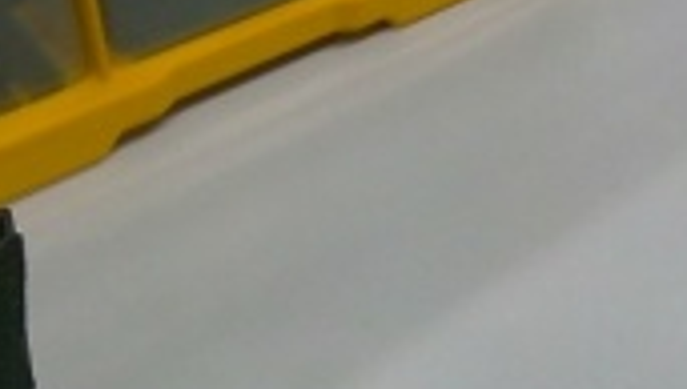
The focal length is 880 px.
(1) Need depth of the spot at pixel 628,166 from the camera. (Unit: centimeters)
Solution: Estimated at 31.8 centimeters.
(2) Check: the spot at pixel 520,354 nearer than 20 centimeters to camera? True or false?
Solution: false
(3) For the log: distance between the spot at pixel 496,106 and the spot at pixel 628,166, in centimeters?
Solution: It comes to 5.7 centimeters.
